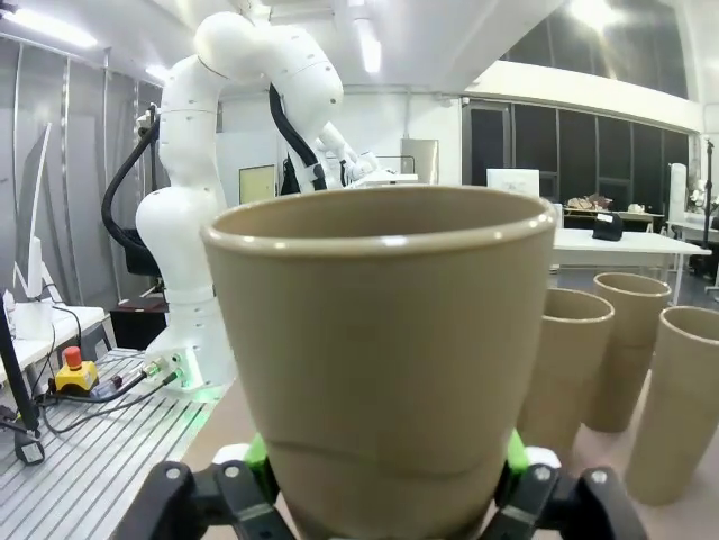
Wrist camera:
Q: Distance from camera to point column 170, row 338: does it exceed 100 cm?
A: Nope.
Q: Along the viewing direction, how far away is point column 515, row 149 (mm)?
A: 5453
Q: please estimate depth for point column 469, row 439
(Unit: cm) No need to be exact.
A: 7
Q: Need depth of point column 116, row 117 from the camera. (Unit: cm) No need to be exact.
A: 337
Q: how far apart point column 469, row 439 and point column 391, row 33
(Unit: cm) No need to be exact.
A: 411
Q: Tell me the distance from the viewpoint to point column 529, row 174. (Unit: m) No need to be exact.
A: 4.95
